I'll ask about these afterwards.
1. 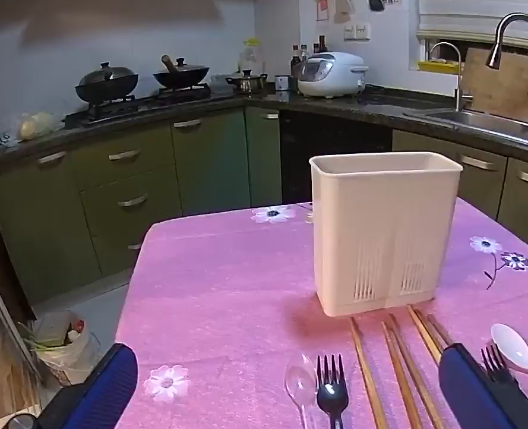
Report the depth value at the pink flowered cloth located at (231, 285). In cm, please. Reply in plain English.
Its depth is about 43.4 centimeters.

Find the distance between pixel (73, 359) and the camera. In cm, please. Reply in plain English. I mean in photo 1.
That's 105.9 centimeters.

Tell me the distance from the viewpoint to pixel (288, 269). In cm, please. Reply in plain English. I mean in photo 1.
The depth is 46.1 centimeters.

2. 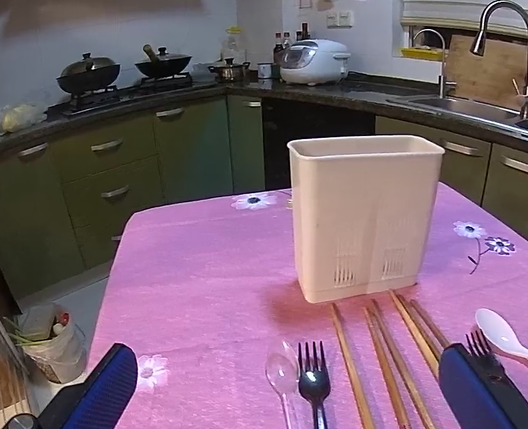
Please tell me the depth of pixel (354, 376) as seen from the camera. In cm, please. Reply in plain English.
27.2 centimeters.

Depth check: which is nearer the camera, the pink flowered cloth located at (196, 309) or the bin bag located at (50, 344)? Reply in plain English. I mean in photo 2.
The pink flowered cloth is in front.

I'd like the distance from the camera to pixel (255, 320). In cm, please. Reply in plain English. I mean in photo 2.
35.2 centimeters.

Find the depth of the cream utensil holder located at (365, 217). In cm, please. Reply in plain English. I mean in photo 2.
Looks like 32.8 centimeters.

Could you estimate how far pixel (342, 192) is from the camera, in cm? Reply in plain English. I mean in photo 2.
Around 31.2 centimeters.

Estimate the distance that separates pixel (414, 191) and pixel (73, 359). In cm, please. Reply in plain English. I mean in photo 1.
Roughly 120.1 centimeters in a straight line.

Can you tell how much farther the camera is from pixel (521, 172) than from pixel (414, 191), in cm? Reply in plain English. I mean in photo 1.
Close to 47.4 centimeters.

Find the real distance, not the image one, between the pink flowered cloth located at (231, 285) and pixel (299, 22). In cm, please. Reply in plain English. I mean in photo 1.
Just about 194.5 centimeters.

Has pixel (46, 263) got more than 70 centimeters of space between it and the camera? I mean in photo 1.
Yes

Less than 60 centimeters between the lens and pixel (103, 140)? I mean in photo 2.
No

